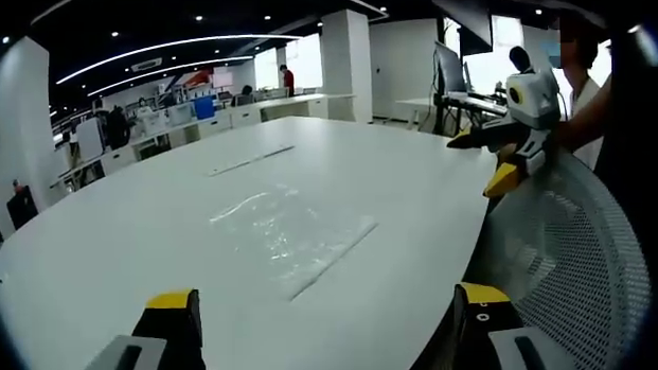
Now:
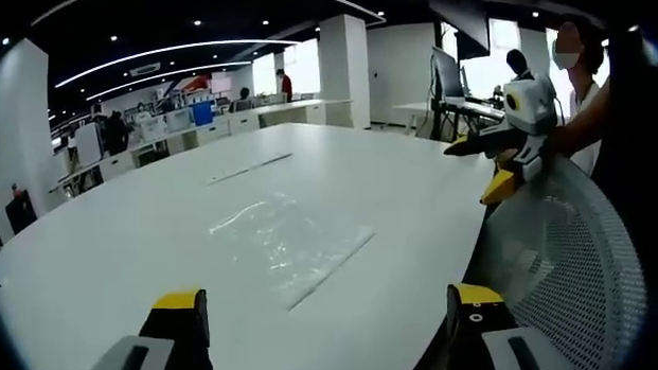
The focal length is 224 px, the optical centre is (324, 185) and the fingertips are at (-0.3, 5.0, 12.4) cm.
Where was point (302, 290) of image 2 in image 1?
[303, 280]
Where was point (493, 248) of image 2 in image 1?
[494, 243]
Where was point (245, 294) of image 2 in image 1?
[245, 285]
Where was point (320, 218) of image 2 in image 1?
[322, 209]
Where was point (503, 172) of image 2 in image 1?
[506, 165]
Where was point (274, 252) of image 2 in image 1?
[276, 243]
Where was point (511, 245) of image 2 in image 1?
[511, 242]
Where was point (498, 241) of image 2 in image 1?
[500, 235]
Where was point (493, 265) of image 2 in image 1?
[494, 260]
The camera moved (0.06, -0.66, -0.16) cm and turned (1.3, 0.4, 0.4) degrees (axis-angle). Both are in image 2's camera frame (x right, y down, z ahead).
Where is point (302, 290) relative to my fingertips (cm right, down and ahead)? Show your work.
In image 1: (303, 280)
Lens distortion: small
Corrected for the turn = (303, 280) rotated by (-1.3, -0.4, -0.4) degrees = (302, 286)
Parallax in y = 286 - 290 = -4 px, too small to triangulate
Depth by eye ≈ 23.6 cm
Right of the camera ≈ -2.6 cm
Down from the camera ≈ 12.0 cm
From the fingertips = (right, down, depth) - fingertips = (-2.6, 12.0, 23.6) - (-0.3, 5.0, 12.4) = (-2.3, 7.0, 11.2) cm
Is that point where the fingertips would close? no
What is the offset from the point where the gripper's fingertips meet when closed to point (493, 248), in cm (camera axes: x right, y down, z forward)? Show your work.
In image 1: (494, 243)
Lens distortion: too large to triangulate
Depth by eye ≈ 23.8 cm
Right of the camera ≈ 23.4 cm
Down from the camera ≈ 8.7 cm
From the fingertips = (right, down, depth) - fingertips = (23.4, 8.7, 23.8) - (-0.3, 5.0, 12.4) = (23.7, 3.7, 11.4) cm
Is that point where the fingertips would close? no
